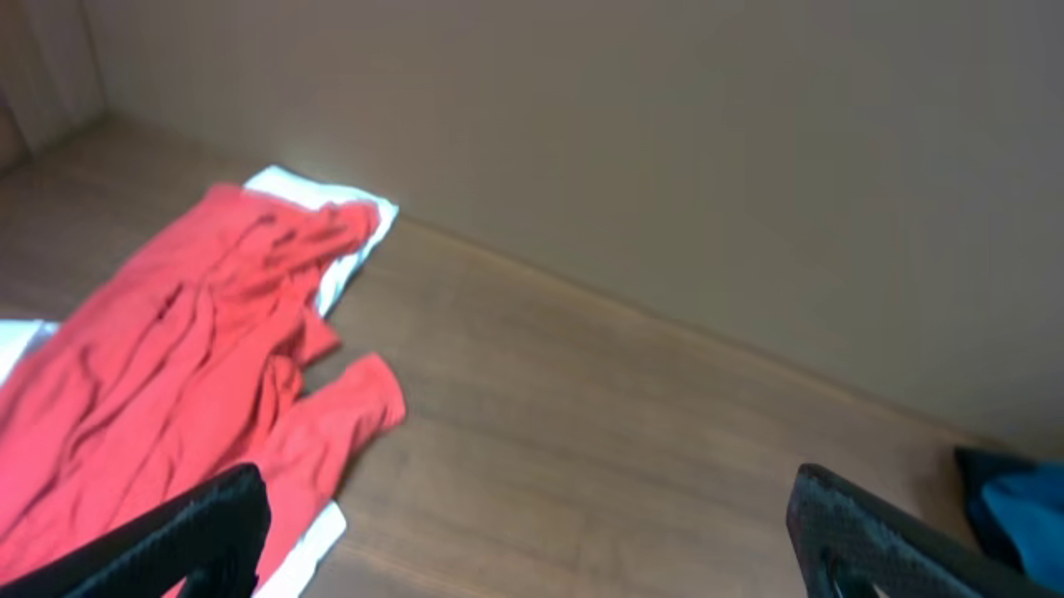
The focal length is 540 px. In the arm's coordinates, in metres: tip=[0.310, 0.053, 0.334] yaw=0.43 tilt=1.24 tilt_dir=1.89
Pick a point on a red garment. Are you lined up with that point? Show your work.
Red garment: at (150, 401)
Going straight down, the gripper lands: below the picture
Offset right in the picture ≈ -0.194 m
Offset up in the picture ≈ 0.178 m
Picture right, in the arm's axes = (cos(yaw), sin(yaw)) = (cos(0.43), sin(0.43)) = (0.909, 0.417)
Picture up, in the arm's axes = (-sin(yaw), cos(yaw)) = (-0.417, 0.909)
Move = offset right · picture right + offset up · picture up = -0.194 · (0.909, 0.417) + 0.178 · (-0.417, 0.909) = (-0.251, 0.081) m
Target = tip + move = (0.310, 0.053) + (-0.251, 0.081) = (0.059, 0.134) m
Distance to move = √((-0.251)² + 0.081²) = 0.264 m
Lined up (within 0.02 m)? 0.264 ≥ 0.02, so no
